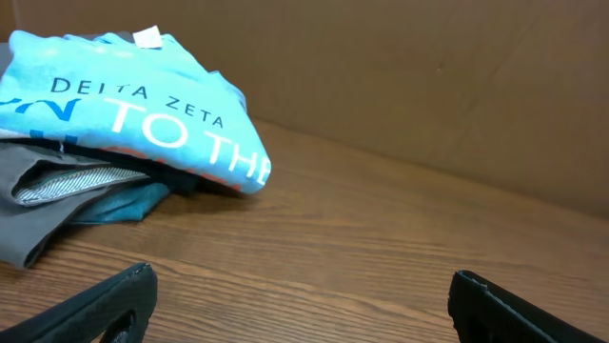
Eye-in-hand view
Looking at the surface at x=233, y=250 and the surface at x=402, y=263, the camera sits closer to the surface at x=233, y=250.
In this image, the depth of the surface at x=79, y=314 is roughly 6.4 centimeters.
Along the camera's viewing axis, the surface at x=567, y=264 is 50.8 centimeters out.
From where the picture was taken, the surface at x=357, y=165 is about 57.4 centimeters away.
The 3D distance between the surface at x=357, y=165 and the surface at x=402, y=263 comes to 23.2 centimeters.
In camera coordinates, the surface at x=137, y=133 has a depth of 26.0 centimeters.
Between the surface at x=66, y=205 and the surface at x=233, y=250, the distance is 14.6 centimeters.
